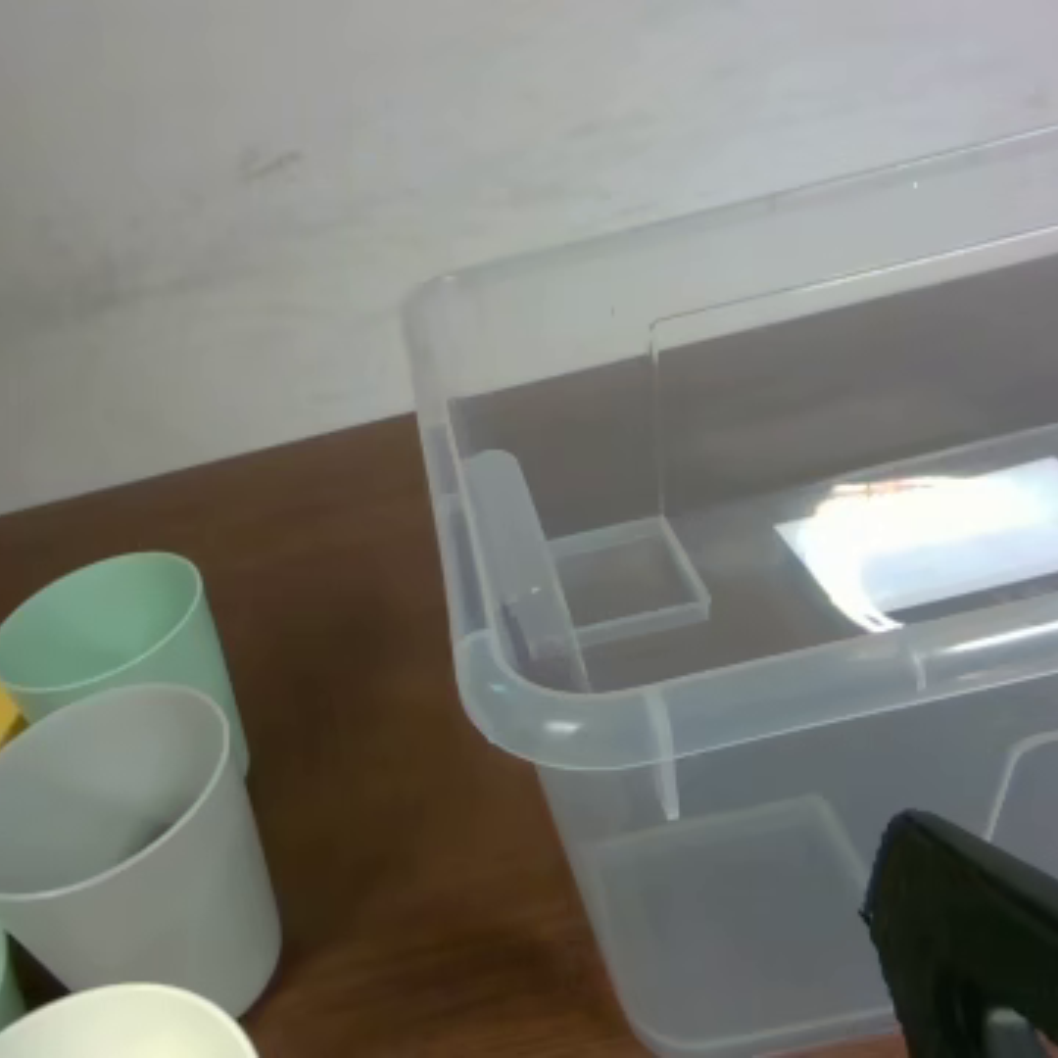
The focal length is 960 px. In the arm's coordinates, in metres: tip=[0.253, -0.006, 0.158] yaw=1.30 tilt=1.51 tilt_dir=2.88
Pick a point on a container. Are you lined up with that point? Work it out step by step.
Container: pixel (718, 248)
Going straight down, the gripper lands: below the image
Offset right in the image ≈ 0.110 m
Offset up in the image ≈ 0.315 m
Image right, in the arm's axes = (cos(yaw), sin(yaw)) = (cos(1.30), sin(1.30)) = (0.267, 0.964)
Image up, in the arm's axes = (-sin(yaw), cos(yaw)) = (-0.964, 0.267)
Move = offset right · image right + offset up · image up = 0.110 · (0.267, 0.964) + 0.315 · (-0.964, 0.267) = (-0.274, 0.190) m
Goal = tip + move = (0.253, -0.006) + (-0.274, 0.190) = (-0.021, 0.184) m
Length of the move = √((-0.274)² + 0.190²) = 0.333 m
Lined up (within 0.02 m)? 0.333 ≥ 0.02, so no
